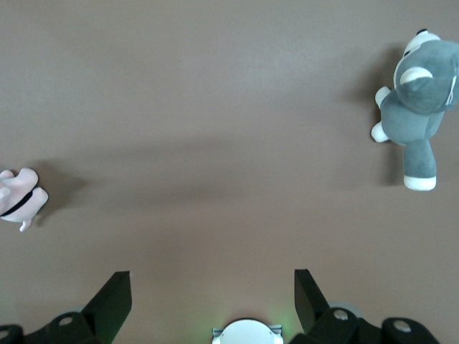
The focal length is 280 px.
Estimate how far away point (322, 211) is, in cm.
64.2
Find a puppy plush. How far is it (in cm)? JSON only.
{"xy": [18, 197], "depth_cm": 57.8}
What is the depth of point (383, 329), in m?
0.098
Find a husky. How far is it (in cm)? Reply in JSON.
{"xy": [416, 107], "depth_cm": 46.9}
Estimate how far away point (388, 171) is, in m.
0.613
